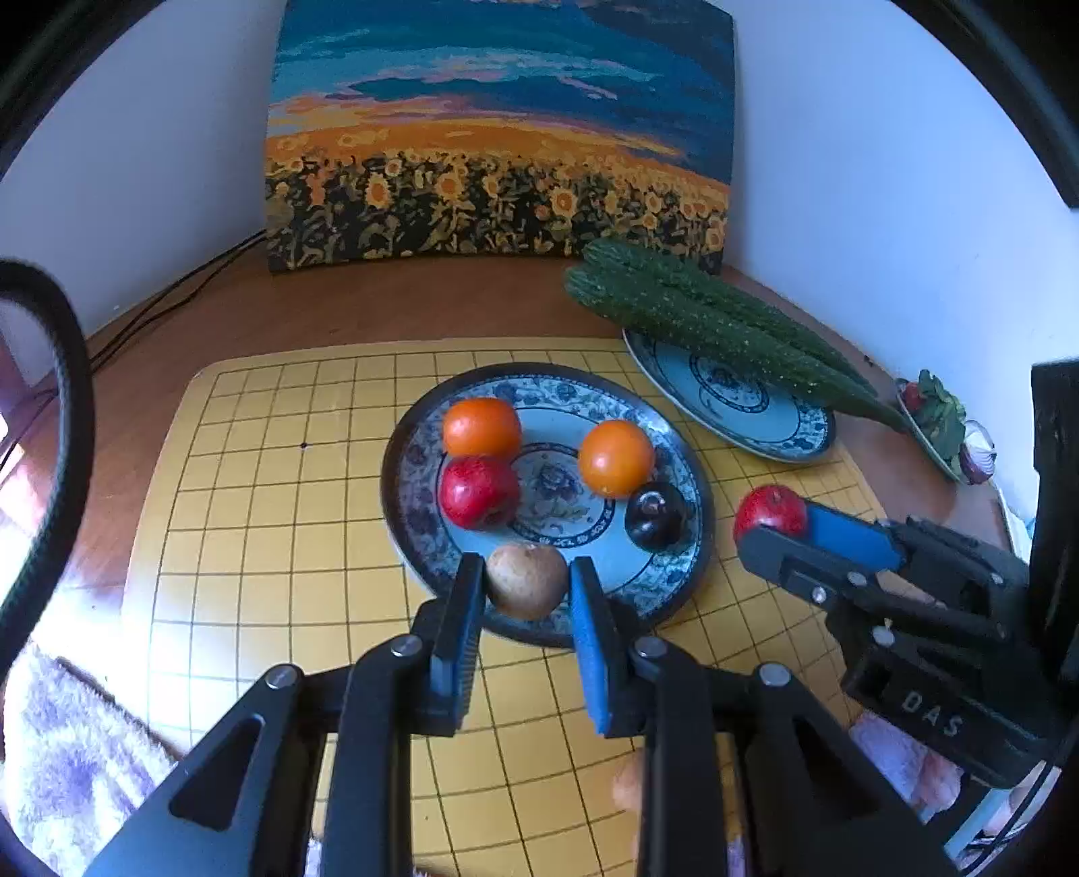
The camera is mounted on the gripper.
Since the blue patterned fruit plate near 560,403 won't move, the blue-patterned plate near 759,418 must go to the left in the image to meet it.
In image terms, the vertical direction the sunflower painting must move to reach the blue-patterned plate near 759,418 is down.
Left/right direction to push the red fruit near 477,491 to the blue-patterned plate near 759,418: right.
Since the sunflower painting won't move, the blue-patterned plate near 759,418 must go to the left in the image to meet it.
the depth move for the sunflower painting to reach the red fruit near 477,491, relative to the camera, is closer
